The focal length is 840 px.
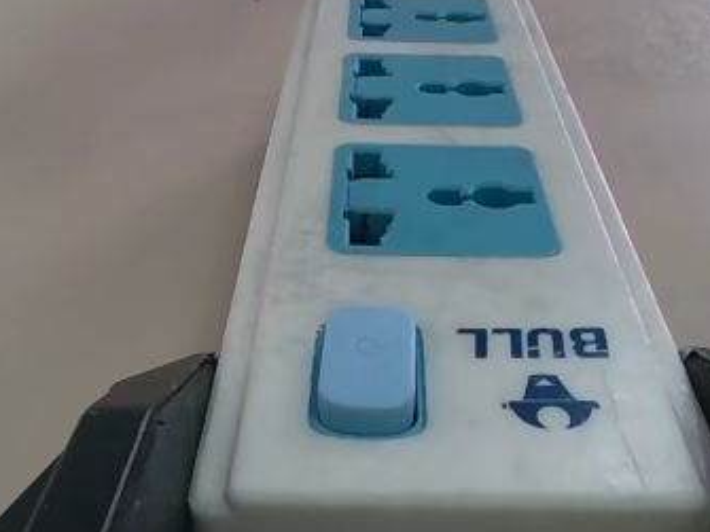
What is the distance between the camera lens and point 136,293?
0.169 meters

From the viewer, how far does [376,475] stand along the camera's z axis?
0.272 ft

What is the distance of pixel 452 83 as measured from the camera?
6.34 inches

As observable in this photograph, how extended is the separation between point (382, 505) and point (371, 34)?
13.4 centimetres

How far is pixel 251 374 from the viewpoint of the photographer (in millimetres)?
97

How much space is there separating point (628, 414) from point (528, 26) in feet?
0.396

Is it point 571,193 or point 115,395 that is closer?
point 115,395

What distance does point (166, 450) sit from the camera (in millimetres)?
79

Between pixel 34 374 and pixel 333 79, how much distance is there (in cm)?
7.9

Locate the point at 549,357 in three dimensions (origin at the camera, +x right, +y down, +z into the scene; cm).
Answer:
(2.3, 1.1, 9.8)

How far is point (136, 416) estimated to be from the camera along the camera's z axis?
80 millimetres

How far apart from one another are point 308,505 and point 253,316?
0.107 ft

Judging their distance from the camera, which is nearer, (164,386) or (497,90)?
(164,386)

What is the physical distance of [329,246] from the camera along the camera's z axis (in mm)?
117

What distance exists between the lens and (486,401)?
0.302ft

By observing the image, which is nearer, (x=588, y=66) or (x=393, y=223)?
(x=393, y=223)

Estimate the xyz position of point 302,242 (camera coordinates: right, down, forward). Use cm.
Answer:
(-0.7, -0.3, 11.9)
